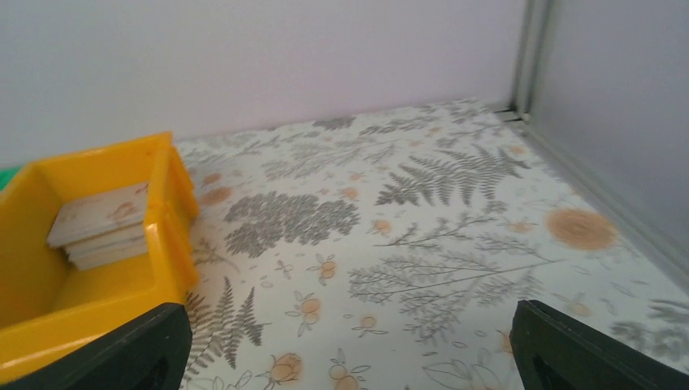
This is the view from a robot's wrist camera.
1. Tell me the along-axis distance from the gripper's tips to the orange bin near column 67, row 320.
7.5 centimeters along the approach axis.
2. Should the jaws be shifted right to match up with the thin pale sheet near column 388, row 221?
yep
3. how far forward along the gripper's pointing direction is the thin pale sheet relative to the finger tips
19.3 centimeters from the fingertips.
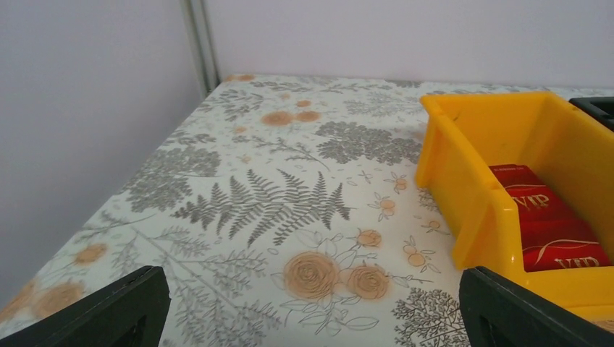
4. Tell me the along-axis distance from the gripper's tips to the orange bin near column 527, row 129.
20.9 centimeters along the approach axis.
5. Should the jaws be shifted right to match up with the orange bin?
yep
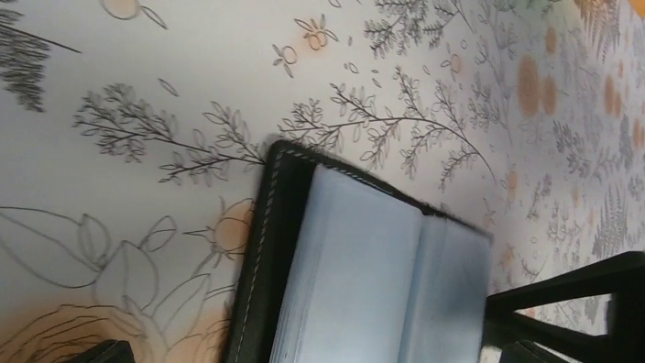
6. Tell me the along-axis distance from the gripper's tips to the card holder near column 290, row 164.
5.2 centimeters along the approach axis.
